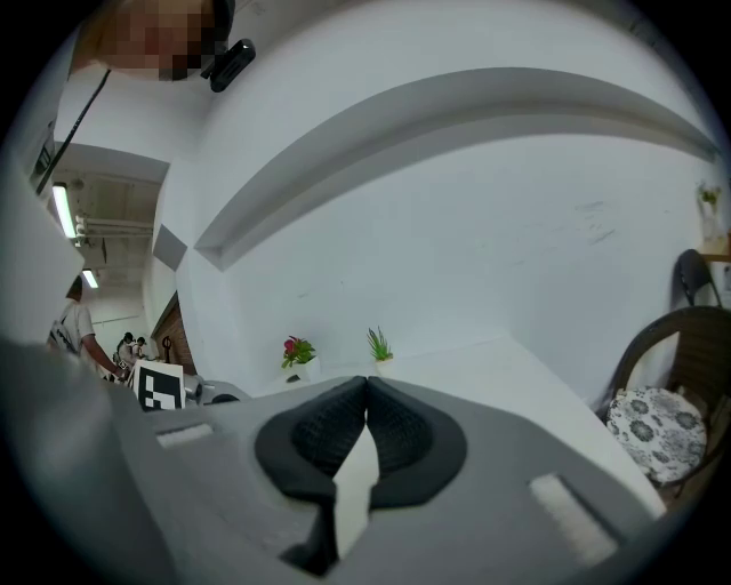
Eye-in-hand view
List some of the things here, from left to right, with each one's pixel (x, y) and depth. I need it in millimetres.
1. potted green plant: [298, 354], 524 mm
2. white flower vase: [310, 371], 513 mm
3. potted green plant: [380, 351], 451 mm
4. white flower vase: [383, 368], 434 mm

